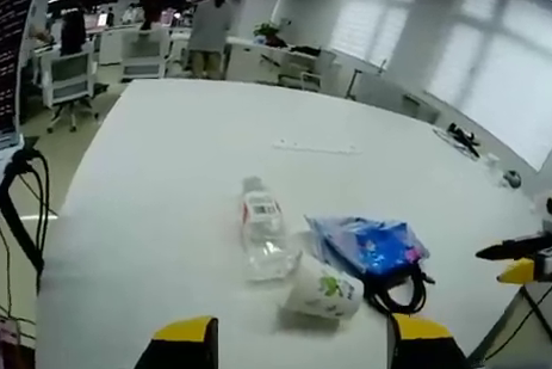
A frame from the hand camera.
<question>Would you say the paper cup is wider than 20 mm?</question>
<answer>yep</answer>
